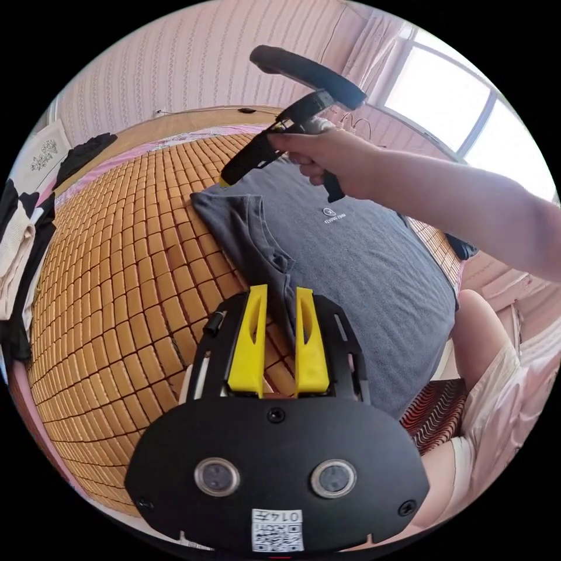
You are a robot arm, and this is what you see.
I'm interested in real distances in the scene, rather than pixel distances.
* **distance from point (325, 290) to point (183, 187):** 414 mm
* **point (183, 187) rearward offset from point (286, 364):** 115 mm
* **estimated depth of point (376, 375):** 219 mm
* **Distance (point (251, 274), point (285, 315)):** 83 mm
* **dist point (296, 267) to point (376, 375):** 228 mm
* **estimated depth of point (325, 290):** 270 mm
